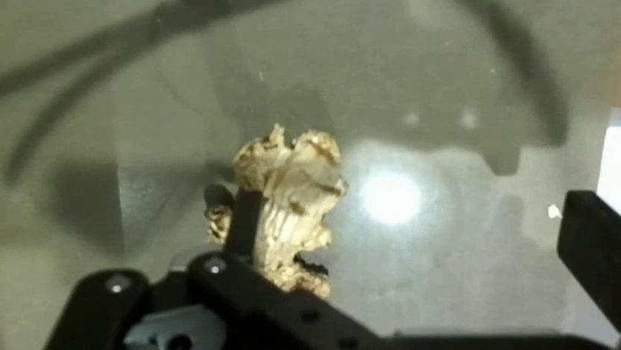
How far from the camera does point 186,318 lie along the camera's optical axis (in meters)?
0.113

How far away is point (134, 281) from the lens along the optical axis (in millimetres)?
110

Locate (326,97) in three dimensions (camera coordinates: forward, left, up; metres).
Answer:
(0.182, -0.005, 0.026)

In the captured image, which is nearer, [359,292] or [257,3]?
[257,3]

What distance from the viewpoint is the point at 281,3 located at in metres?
0.172

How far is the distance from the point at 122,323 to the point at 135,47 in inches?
4.10

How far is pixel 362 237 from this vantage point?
0.645 ft

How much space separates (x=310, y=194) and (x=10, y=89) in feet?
0.337

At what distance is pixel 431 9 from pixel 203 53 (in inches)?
2.93

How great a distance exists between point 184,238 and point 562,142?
0.135 m

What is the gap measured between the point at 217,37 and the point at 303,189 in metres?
0.056

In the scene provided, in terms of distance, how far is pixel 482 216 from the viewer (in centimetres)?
19.6

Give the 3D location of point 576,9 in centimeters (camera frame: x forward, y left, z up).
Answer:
(17.6, -8.6, 5.4)

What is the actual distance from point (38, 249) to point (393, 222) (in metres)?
0.125

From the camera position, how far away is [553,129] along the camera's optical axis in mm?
188

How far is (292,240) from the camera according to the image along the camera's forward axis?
171mm

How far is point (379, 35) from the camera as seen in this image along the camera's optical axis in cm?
17.6

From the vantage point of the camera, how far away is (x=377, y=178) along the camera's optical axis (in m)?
0.190

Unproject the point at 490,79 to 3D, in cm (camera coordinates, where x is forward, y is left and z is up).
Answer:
(18.2, -6.0, 3.2)

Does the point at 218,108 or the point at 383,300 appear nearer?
the point at 218,108
